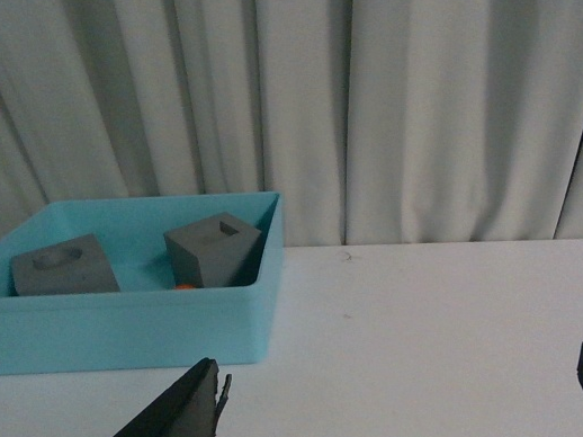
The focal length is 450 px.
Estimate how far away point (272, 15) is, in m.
0.515
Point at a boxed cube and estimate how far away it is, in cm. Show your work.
Pixel: (72, 266)
Endpoints: (11, 267), (108, 263)
Size in pixels = √((108 - 11)² + (267 - 263)²) = 97 px
Real size ≈ 10.8 cm
Distance = focal length × real size / size in pixels = 450 × 10.8 / 97 = 50.1 cm
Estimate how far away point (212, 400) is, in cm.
9.7
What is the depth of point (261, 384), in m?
0.466
